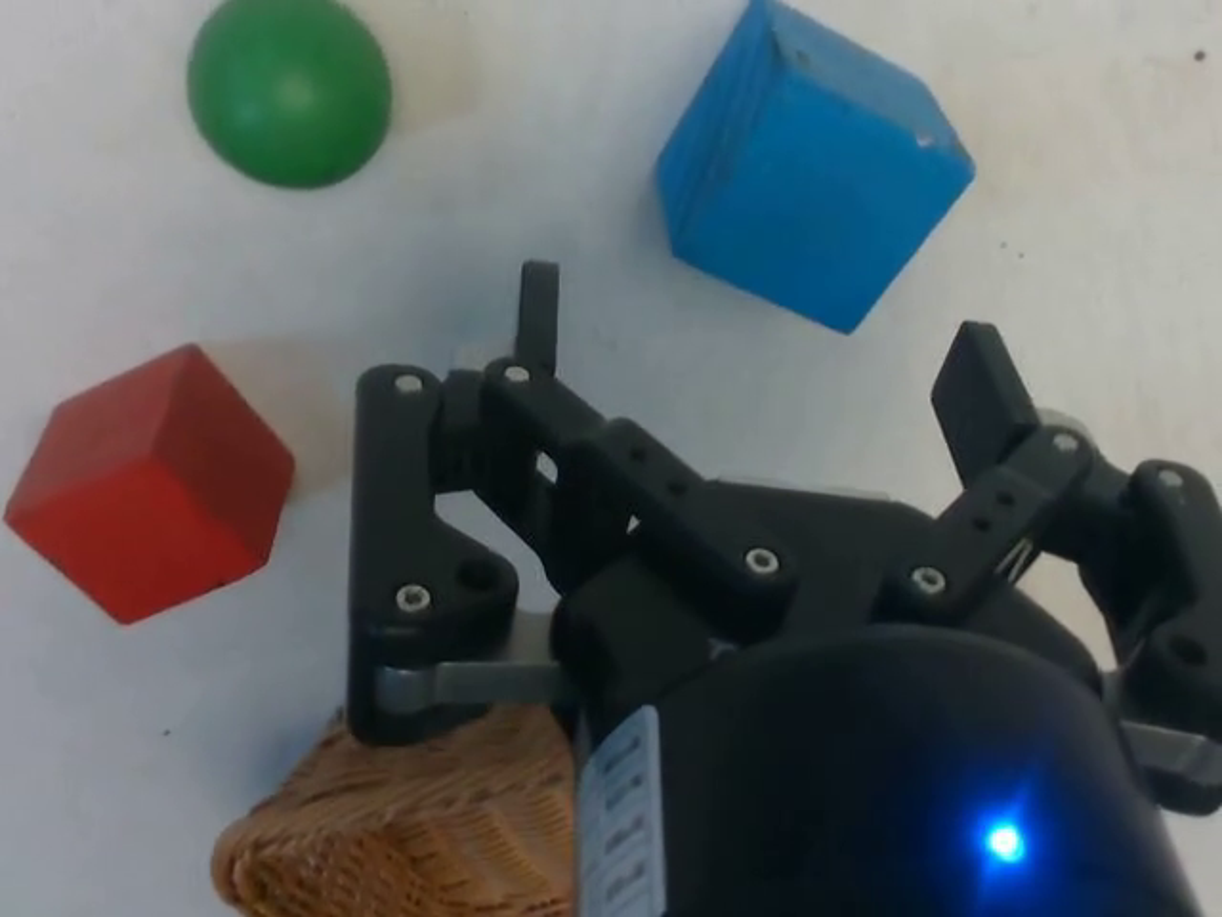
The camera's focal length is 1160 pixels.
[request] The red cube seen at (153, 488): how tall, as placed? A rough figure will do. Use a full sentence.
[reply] The red cube seen at (153, 488) rises 2 inches from the tabletop.
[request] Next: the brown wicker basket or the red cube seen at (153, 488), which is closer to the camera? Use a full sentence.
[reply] Comparing how far the brown wicker basket and the red cube seen at (153, 488) are from the camera, the nearer is the red cube.
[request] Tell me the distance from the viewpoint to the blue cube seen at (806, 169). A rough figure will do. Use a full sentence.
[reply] The range from the camera to the blue cube seen at (806, 169) is 10 inches.
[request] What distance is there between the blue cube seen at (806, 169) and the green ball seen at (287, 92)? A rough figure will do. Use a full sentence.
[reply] The blue cube seen at (806, 169) and the green ball seen at (287, 92) sit about 4 inches from each other.
